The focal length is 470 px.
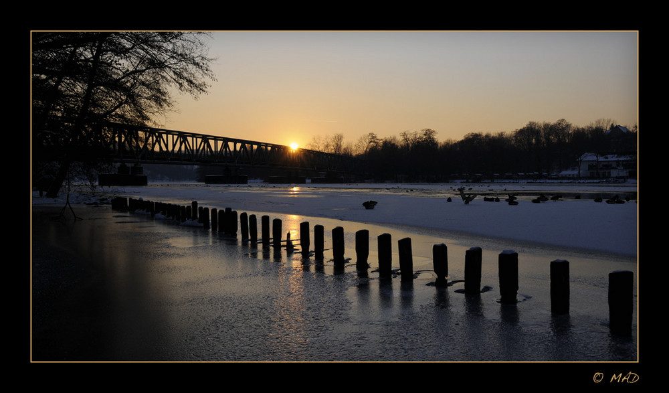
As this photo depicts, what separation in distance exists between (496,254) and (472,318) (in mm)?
5970

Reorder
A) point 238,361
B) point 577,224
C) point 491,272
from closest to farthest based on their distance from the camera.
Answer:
point 238,361 → point 491,272 → point 577,224

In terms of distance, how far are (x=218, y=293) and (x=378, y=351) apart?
11.8 ft

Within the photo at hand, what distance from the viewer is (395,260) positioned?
37.1 feet

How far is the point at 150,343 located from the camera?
523cm

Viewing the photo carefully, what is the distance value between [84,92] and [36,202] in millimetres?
21032

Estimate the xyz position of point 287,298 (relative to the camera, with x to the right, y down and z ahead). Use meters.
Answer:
(-0.74, 1.59, 7.37)

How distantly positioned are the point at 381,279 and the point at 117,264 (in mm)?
5921

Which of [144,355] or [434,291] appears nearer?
[144,355]

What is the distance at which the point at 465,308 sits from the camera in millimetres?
6699

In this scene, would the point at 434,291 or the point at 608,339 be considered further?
the point at 434,291

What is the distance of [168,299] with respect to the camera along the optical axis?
7.30 metres

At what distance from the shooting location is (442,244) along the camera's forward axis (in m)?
8.16

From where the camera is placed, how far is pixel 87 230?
17609 millimetres

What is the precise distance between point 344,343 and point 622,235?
12.3m

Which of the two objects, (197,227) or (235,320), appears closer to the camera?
(235,320)

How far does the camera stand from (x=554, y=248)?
494 inches

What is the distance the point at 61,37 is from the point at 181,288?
39.0 ft

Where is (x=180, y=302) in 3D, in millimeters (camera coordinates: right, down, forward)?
(-2336, 1601, 7117)

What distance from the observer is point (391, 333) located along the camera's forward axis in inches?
219

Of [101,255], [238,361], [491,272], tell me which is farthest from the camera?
[101,255]

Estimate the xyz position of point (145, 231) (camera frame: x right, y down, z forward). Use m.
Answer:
(-7.01, 1.31, 17.42)

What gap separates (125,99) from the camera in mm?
20234
